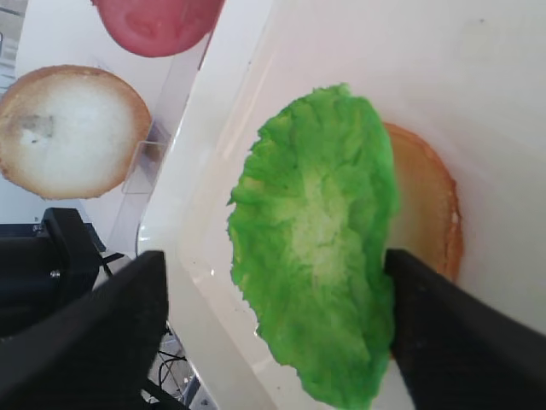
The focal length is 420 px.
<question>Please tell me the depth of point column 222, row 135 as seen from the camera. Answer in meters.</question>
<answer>Estimated at 0.255 meters.</answer>
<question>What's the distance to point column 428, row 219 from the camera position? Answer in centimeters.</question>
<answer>Its depth is about 14.7 centimeters.</answer>
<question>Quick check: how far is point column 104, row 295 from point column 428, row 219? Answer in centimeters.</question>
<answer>Looks like 10.8 centimeters.</answer>
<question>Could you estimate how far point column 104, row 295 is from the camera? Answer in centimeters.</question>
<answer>Looks like 9.0 centimeters.</answer>
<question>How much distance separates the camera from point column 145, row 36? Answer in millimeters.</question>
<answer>About 225 millimeters from the camera.</answer>
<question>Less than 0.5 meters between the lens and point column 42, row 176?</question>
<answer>Yes.</answer>
